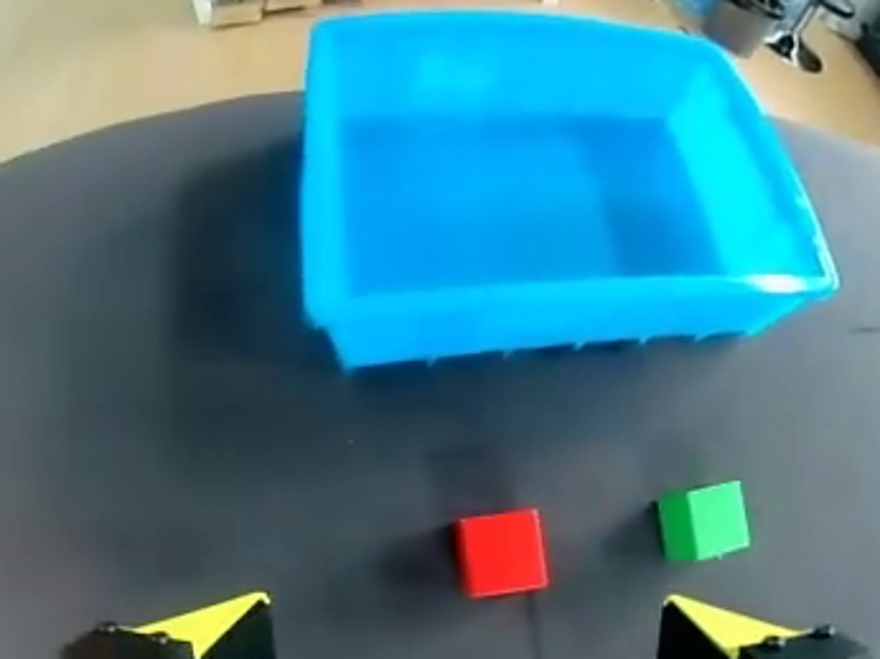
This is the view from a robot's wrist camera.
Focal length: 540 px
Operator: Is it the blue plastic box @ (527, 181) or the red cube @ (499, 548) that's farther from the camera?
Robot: the blue plastic box
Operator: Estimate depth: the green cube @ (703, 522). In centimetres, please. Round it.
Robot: 20 centimetres
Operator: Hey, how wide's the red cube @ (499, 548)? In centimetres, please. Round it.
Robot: 3 centimetres
